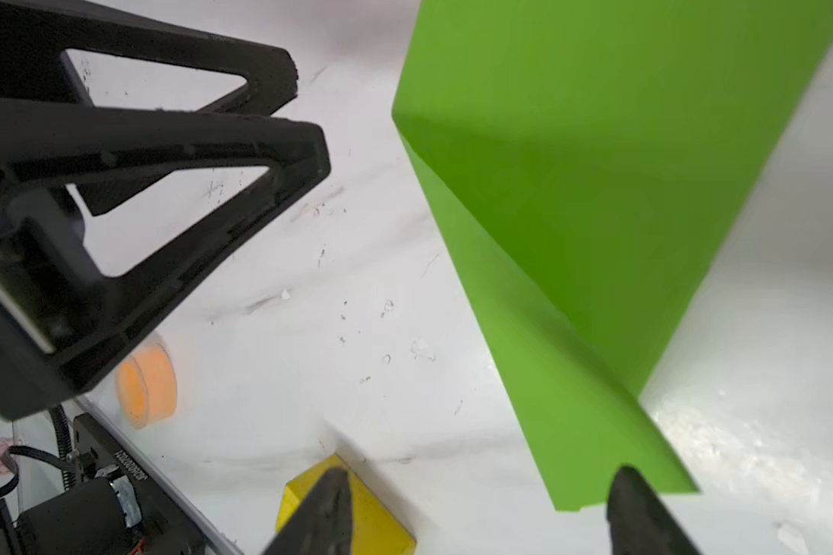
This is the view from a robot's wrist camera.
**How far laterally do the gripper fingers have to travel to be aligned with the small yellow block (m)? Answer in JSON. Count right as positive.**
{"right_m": -0.038}

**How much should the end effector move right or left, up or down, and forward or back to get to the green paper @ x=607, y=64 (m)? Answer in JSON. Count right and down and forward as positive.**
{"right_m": 0.036, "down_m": -0.059, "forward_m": 0.074}

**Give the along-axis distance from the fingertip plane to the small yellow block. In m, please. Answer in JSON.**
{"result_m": 0.075}

